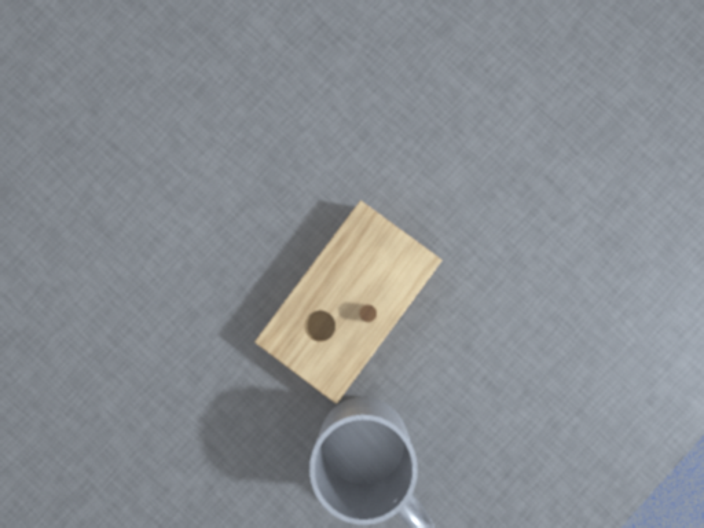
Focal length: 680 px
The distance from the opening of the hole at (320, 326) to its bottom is 2.4 cm.
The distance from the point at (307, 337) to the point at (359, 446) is 9.5 cm.
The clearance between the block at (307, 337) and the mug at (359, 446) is 0.4 cm.
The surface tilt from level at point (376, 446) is 0°.
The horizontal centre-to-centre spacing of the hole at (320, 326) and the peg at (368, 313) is 3.5 cm.
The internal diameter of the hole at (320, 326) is 2.3 cm.
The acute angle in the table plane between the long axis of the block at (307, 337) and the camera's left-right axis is 53°.
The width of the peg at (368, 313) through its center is 1.2 cm.
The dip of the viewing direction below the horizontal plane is 86°.
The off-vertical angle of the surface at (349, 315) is 90°.
